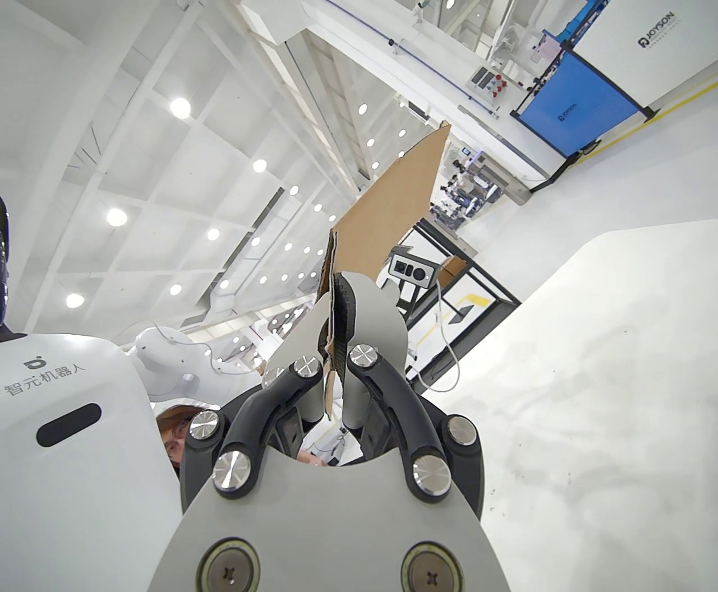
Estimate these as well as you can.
Give me the difference in range between point column 82, row 310 and point column 206, row 389, the first being farther. In m, please. Round it. Answer: Approx. 2.5 meters.
the depth at point column 559, row 24? In m, please. Round it. Answer: Approx. 3.1 meters.
From the camera, how far is point column 535, row 520? In m, please. Round it. Answer: Approx. 0.2 meters.
So how far away from us is point column 212, row 92 in this picture? In m, please. Round it. Answer: Approx. 2.9 meters.
